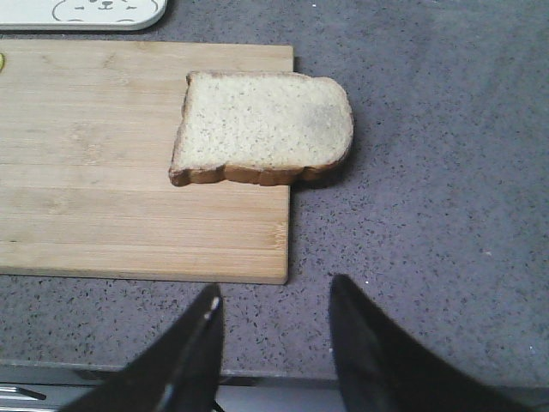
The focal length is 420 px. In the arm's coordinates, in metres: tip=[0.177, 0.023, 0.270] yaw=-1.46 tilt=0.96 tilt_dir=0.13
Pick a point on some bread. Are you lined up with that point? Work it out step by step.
Bread: pixel (268, 129)
Spot straight below the gripper: (292, 406)
Error right in the image ≈ -0.011 m
Error up in the image ≈ 0.192 m
Image right, in the arm's axes = (cos(yaw), sin(yaw)) = (cos(-1.46), sin(-1.46)) = (0.111, -0.994)
Image up, in the arm's axes = (-sin(yaw), cos(yaw)) = (0.994, 0.111)
Move = error right * image right + error up * image up = -0.011 * (0.111, -0.994) + 0.192 * (0.994, 0.111) = (0.190, 0.032) m
Goal = tip + move = (0.177, 0.023) + (0.190, 0.032) = (0.367, 0.055) m
Distance to move = sqrt(0.190^2 + 0.032^2) = 0.193 m
Lined up (within 0.02 m)? 0.193 >= 0.02, so no
